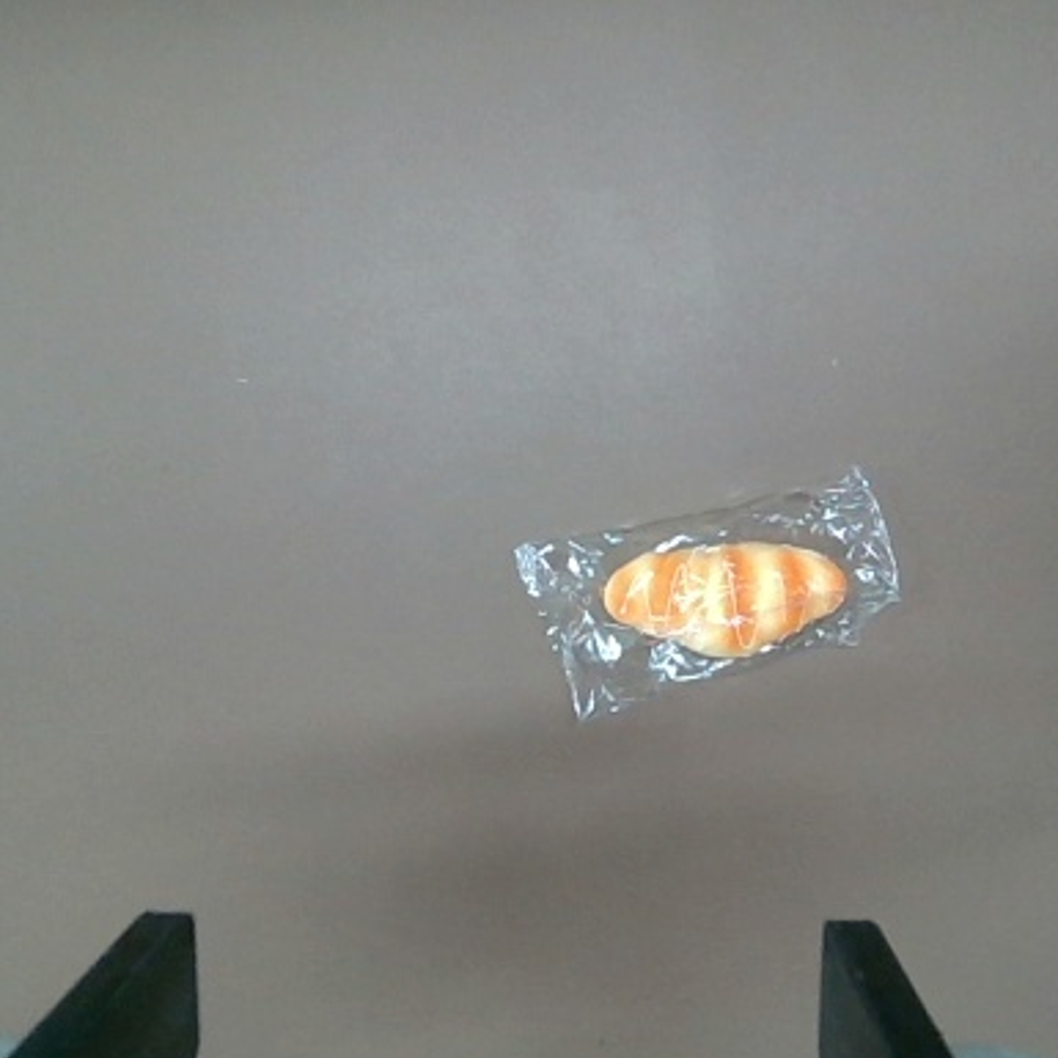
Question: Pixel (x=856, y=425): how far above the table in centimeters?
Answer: About 0.0 centimeters.

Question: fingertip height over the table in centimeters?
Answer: About 44.1 centimeters.

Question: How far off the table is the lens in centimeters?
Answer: About 60.0 centimeters.

